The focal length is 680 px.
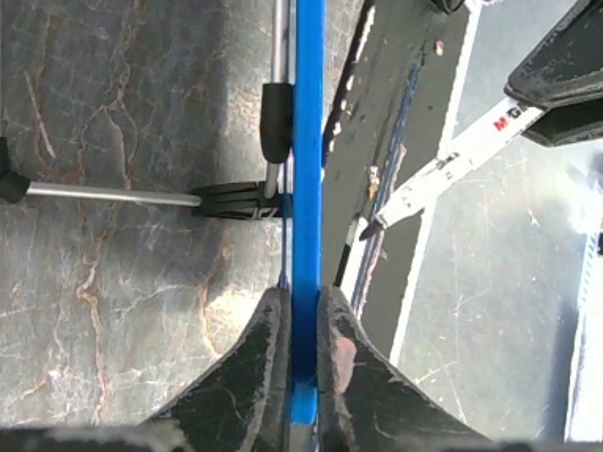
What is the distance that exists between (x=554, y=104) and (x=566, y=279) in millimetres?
604

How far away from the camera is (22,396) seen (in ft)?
0.868

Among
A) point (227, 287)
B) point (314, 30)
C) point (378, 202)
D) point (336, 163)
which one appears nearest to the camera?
point (314, 30)

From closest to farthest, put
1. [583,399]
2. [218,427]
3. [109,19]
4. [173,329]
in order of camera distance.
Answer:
1. [218,427]
2. [109,19]
3. [173,329]
4. [583,399]

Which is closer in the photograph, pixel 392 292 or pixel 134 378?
pixel 134 378

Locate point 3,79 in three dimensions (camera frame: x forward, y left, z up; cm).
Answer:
(25.9, 11.3, 5.6)

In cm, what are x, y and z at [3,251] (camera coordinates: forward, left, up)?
(25.9, 11.3, -1.0)

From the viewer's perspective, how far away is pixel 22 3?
264mm

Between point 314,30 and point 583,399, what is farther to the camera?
point 583,399

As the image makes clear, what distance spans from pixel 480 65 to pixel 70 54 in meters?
0.391

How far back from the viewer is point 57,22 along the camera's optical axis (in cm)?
27.6

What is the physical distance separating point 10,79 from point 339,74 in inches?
8.49

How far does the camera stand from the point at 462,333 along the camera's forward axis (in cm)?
54.1

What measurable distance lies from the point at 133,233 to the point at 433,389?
0.289 meters

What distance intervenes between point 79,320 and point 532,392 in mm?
500

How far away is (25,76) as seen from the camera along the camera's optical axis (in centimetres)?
26.5

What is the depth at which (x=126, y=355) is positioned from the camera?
0.988 ft

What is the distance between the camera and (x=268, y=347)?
0.108 metres

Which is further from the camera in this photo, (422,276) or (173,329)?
(422,276)

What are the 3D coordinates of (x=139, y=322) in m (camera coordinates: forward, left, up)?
(0.307, 0.073, -0.043)

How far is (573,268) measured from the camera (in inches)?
29.32

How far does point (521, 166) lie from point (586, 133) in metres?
0.475

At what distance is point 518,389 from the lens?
2.053 feet
